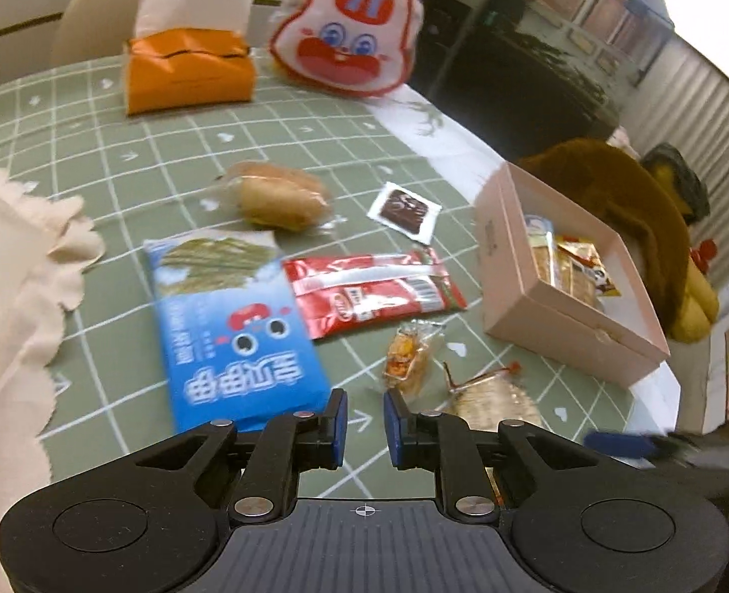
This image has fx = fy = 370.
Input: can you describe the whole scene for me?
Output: a table with a green and white grid cloth is scattered with snack packets, including a blue one, a red one and some clear-wrapped items. a pale pink open box holding more packets sits on the right, and an orange and white pack and a bag with a cartoon face are at the back. black gripper fingers reach in from the bottom of the view.
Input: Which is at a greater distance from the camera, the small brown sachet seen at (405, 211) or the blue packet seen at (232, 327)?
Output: the small brown sachet
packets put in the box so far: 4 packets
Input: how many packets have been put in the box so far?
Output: 4 packets so far
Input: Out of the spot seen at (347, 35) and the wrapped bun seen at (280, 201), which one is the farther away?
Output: the spot seen at (347, 35)
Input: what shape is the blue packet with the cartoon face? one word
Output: rectangular
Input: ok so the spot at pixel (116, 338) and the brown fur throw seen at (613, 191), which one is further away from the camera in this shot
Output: the brown fur throw seen at (613, 191)
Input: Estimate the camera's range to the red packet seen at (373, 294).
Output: approx. 10.5 in
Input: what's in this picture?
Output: a black gripper reaching over a table with a green grid-patterned cloth, where packaged snacks and a pink box are laid out.
